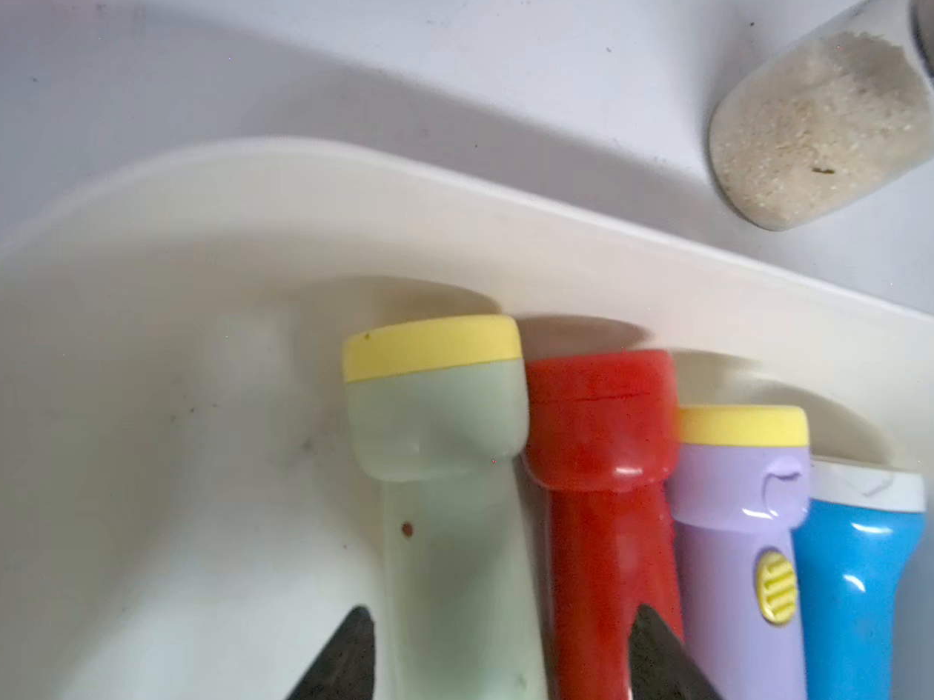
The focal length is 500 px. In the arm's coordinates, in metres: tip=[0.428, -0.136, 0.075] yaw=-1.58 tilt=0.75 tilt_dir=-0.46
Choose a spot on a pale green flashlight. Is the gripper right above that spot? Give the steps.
Pale green flashlight: at (445, 525)
Going straight down, the gripper lands at: (468, 600)
Error right in the picture: about -0.006 m
Error up in the picture: about 0.016 m
Picture right, in the arm's axes = (cos(yaw), sin(yaw)) = (cos(-1.58), sin(-1.58)) = (-0.009, -1.000)
Picture up, in the arm's axes = (-sin(yaw), cos(yaw)) = (1.000, -0.009)
Move = error right * picture right + error up * picture up = -0.006 * (-0.009, -1.000) + 0.016 * (1.000, -0.009) = (0.016, 0.006) m
Target = tip + move = (0.428, -0.136) + (0.016, 0.006) = (0.444, -0.130) m
Length of the move = sqrt(0.016^2 + 0.006^2) = 0.017 m
Lined up (within 0.02 m)? 0.017 < 0.02, so yes
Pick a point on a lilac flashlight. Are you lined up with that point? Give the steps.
Lilac flashlight: at (738, 525)
Going straight down, the gripper lands at: (468, 600)
Error right in the picture: about 0.077 m
Error up in the picture: about 0.012 m
Picture right, in the arm's axes = (cos(yaw), sin(yaw)) = (cos(-1.58), sin(-1.58)) = (-0.009, -1.000)
Picture up, in the arm's axes = (-sin(yaw), cos(yaw)) = (1.000, -0.009)
Move = error right * picture right + error up * picture up = 0.077 * (-0.009, -1.000) + 0.012 * (1.000, -0.009) = (0.011, -0.077) m
Target = tip + move = (0.428, -0.136) + (0.011, -0.077) = (0.439, -0.213) m
Length of the move = sqrt(0.011^2 + (-0.077)^2) = 0.078 m
Lined up (within 0.02 m)? 0.078 >= 0.02, so no
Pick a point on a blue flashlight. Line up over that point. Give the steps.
Blue flashlight: at (860, 587)
Going straight down, the gripper lands at: (468, 600)
Error right in the picture: about 0.127 m
Error up in the picture: about -0.009 m, after correcting for the viewing angle (in raw pixels, the point is above the landing spot)
Picture right, in the arm's axes = (cos(yaw), sin(yaw)) = (cos(-1.58), sin(-1.58)) = (-0.009, -1.000)
Picture up, in the arm's axes = (-sin(yaw), cos(yaw)) = (1.000, -0.009)
Move = error right * picture right + error up * picture up = 0.127 * (-0.009, -1.000) + (-0.009) * (1.000, -0.009) = (-0.010, -0.127) m
Target = tip + move = (0.428, -0.136) + (-0.010, -0.127) = (0.418, -0.263) m
Length of the move = sqrt((-0.010)^2 + (-0.127)^2) = 0.127 m
Lined up before moving (within 0.02 m)? 0.127 >= 0.02, so no
